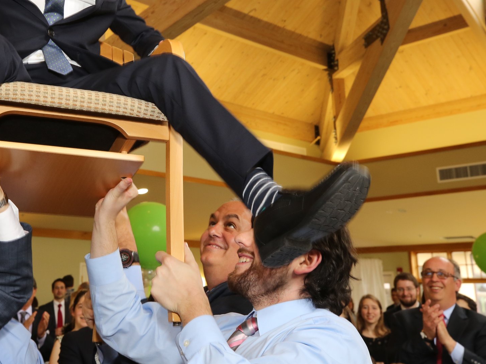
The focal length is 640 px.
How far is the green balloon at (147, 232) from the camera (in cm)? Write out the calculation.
Opposite edges: (146, 201), (147, 269)
Actual size ≈ 35.8 cm
Size in pixels = √((147 - 146)² + (269 - 201)²) = 68 px
Distance = focal length × actual size / size in pixels = 640 × 35.8 / 68 = 336.9 cm
